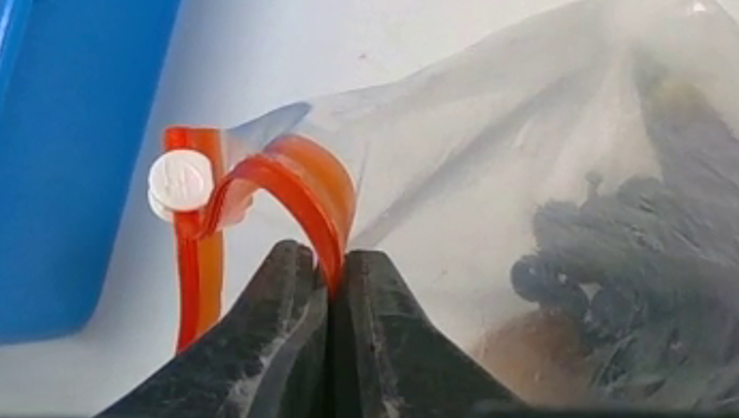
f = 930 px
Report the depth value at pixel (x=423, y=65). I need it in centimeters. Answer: 44.0 centimeters.
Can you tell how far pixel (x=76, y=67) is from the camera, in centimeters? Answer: 46.0 centimeters.
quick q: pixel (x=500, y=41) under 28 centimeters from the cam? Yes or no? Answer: No.
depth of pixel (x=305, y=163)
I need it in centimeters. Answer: 14.1 centimeters.
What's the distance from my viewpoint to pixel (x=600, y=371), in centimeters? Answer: 36.6 centimeters.
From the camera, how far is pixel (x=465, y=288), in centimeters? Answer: 40.2 centimeters.
